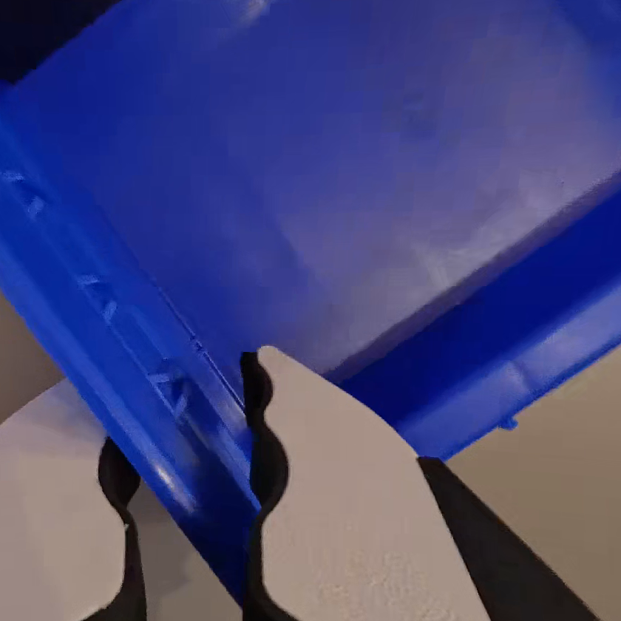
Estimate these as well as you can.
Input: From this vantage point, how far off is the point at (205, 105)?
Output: 184 mm
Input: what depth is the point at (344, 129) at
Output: 192 mm
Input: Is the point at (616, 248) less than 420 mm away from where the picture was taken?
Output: yes
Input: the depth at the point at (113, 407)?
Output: 90 mm
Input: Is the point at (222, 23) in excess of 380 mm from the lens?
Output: no
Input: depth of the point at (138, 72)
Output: 180 mm
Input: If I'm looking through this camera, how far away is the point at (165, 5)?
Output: 181 mm
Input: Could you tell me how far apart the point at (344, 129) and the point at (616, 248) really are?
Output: 80 mm
